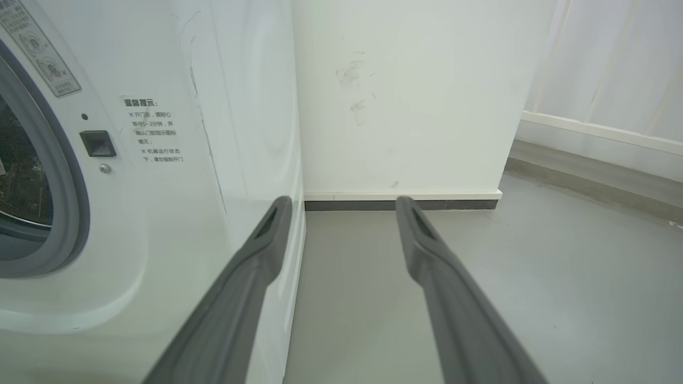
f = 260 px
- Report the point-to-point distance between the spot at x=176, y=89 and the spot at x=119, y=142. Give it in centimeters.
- 8.4 centimetres
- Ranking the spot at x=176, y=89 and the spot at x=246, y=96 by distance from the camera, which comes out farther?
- the spot at x=246, y=96
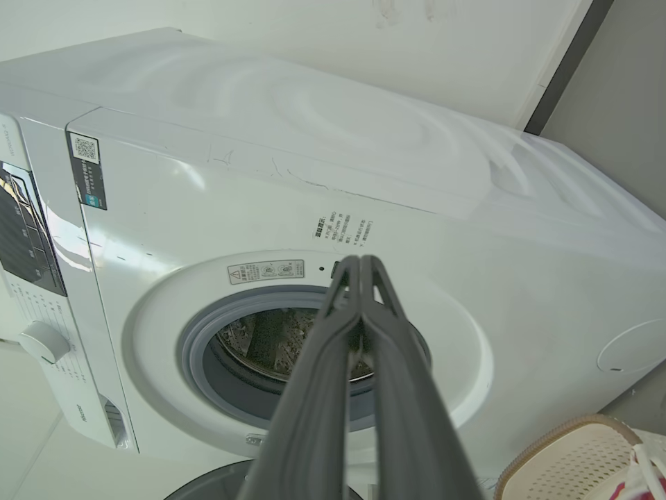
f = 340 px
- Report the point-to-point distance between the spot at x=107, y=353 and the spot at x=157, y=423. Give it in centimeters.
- 17.9 centimetres
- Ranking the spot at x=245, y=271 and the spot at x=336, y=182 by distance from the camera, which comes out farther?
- the spot at x=245, y=271
